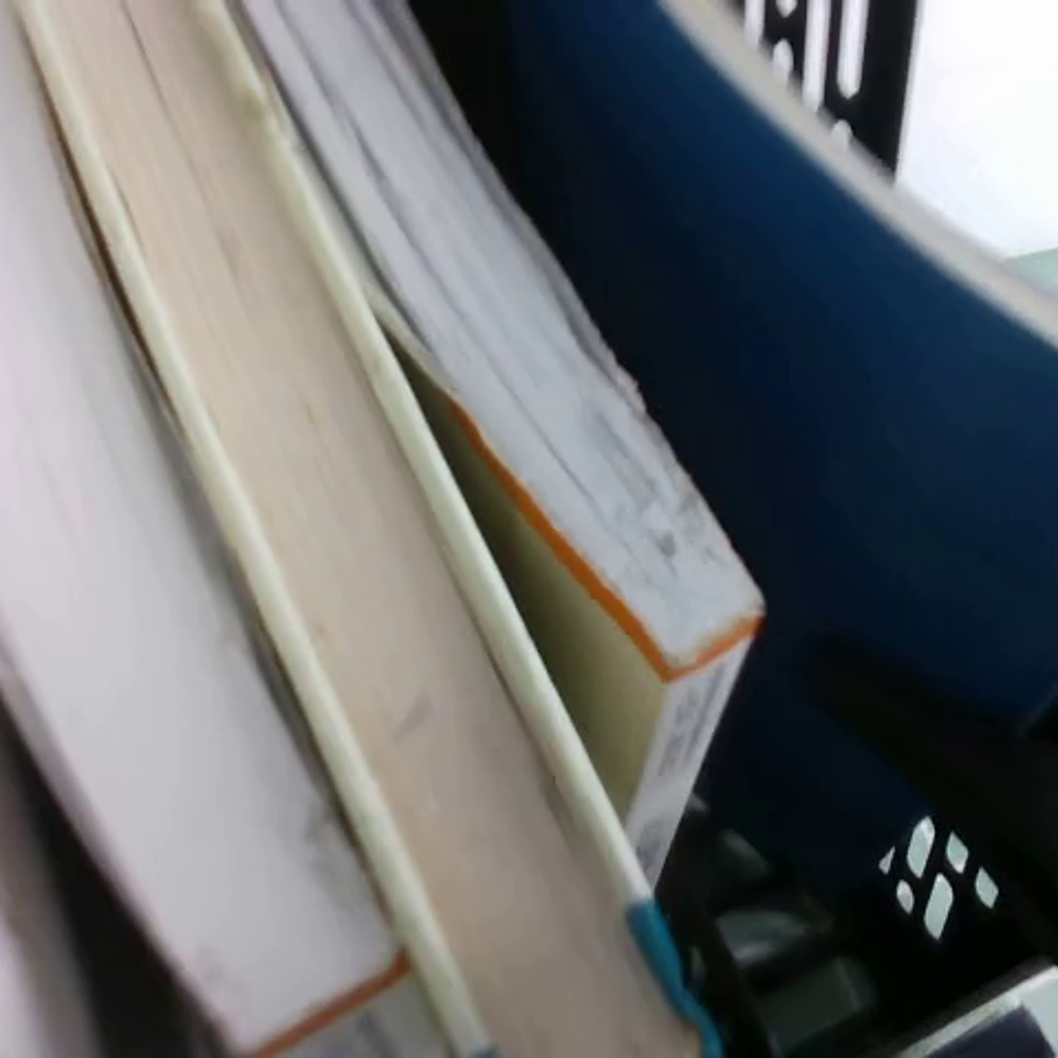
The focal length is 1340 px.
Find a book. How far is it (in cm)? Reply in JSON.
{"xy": [516, 898], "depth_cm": 12.7}
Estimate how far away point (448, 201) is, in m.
0.166
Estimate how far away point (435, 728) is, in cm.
13.1
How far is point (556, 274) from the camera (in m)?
0.164
